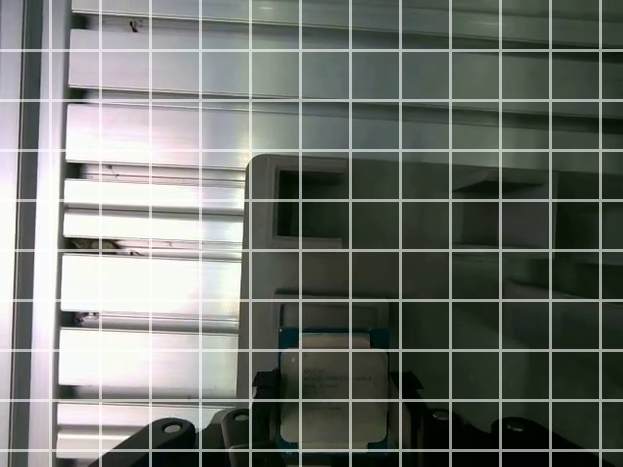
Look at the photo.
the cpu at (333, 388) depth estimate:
0.146 metres
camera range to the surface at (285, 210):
0.185 metres
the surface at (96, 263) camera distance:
0.205 metres
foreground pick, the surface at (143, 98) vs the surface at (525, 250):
the surface at (525, 250)
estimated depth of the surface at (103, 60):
0.203 metres
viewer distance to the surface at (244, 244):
0.201 metres
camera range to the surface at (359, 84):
0.208 metres
